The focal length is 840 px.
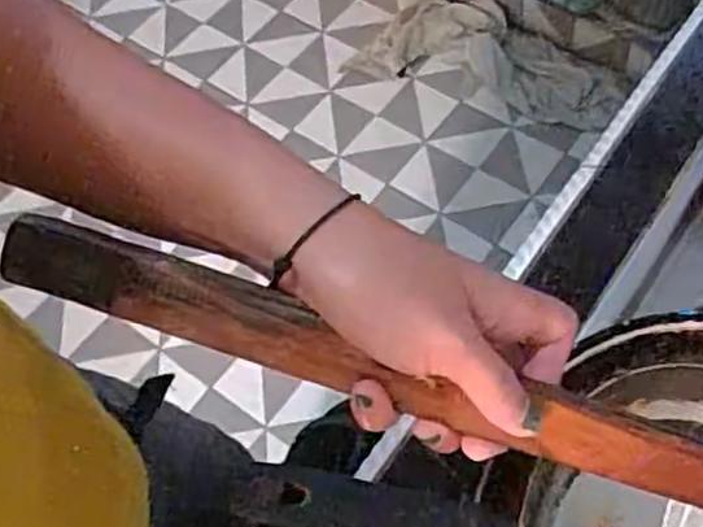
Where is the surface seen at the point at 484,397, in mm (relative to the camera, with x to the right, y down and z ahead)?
(51, 52, 322)

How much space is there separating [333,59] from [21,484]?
5.651ft

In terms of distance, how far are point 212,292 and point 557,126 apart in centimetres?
148.1

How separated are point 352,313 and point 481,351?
51 millimetres

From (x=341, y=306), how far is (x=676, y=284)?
15.34 inches

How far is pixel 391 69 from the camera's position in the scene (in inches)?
73.05

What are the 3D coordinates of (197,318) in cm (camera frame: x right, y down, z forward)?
(-5.8, 2.1, 33.1)

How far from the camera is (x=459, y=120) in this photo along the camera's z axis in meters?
1.76

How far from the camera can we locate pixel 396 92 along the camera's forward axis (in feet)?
6.14

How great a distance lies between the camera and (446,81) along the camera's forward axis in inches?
73.04

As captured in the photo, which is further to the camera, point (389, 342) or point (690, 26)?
point (690, 26)

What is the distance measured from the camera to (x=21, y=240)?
31.7cm

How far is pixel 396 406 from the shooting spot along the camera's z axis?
13.70 inches

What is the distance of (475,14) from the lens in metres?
1.90

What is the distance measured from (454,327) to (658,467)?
122 mm

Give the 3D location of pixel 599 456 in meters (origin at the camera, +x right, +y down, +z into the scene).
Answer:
(0.107, 0.083, 0.355)

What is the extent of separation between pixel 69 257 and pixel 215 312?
0.185ft

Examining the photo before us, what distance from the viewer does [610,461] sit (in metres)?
0.35

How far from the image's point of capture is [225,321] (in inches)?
13.04
